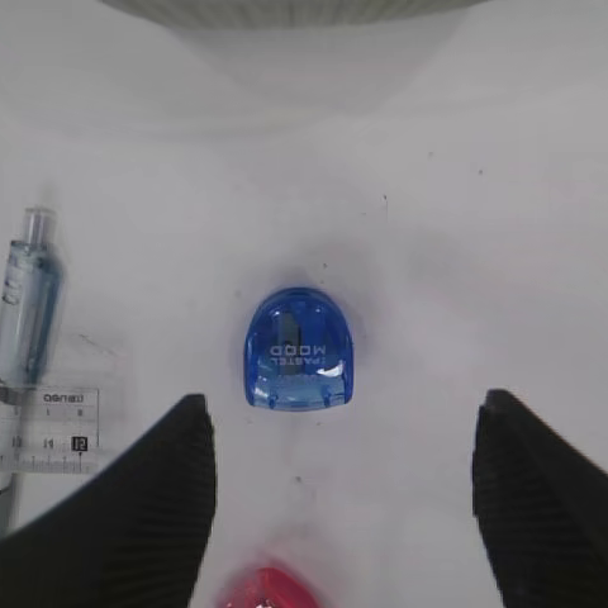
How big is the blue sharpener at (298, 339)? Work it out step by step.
Actual size ≈ 4.1 cm
Endpoints: (298, 288), (298, 411)
Apparent size = 411 - 288 = 123 px
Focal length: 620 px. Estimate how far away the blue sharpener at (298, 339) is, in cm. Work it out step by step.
Distance = focal length · actual size / apparent size = 620 · 4.1 / 123 = 20.7 cm
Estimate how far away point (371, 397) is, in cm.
22.5
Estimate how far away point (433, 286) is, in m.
0.22
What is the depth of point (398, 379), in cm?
22.5
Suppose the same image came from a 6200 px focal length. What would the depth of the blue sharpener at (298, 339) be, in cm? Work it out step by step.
Distance = focal length · actual size / apparent size = 6200 · 4.1 / 123 = 206.7 cm
